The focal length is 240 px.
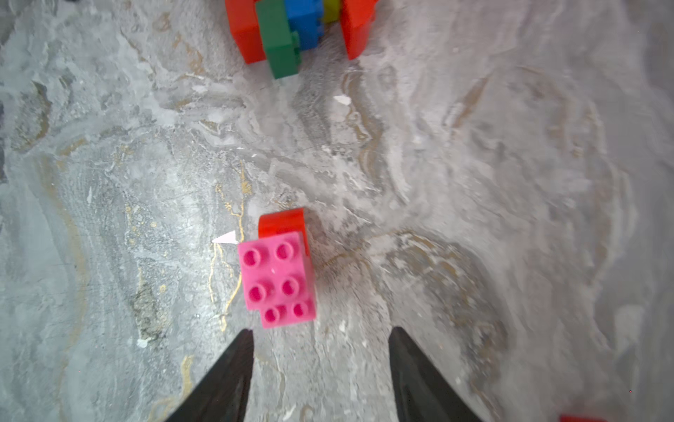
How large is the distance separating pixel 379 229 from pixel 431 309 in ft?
0.217

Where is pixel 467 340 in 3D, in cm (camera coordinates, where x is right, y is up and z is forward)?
(10.4, -8.9, 17.0)

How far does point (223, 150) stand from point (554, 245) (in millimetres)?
256

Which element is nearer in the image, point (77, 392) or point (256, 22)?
point (256, 22)

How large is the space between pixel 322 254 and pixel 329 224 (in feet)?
0.070

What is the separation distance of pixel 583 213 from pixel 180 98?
31.5 centimetres

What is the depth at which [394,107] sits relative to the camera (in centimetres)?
18.1

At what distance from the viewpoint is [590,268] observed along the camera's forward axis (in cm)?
17.1

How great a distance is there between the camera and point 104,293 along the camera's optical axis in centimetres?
17.7

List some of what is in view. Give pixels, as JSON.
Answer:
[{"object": "red rounded brick", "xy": [283, 222]}]

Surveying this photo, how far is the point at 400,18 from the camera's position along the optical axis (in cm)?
18.5

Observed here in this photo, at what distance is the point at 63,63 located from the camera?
188 millimetres

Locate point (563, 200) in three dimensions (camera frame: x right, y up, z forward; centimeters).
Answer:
(17.8, 0.5, 17.4)

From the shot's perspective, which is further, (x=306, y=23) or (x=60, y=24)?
(x=60, y=24)

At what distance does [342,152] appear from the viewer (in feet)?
0.590

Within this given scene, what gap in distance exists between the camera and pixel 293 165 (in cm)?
18.0

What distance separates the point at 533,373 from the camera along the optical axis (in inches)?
6.60
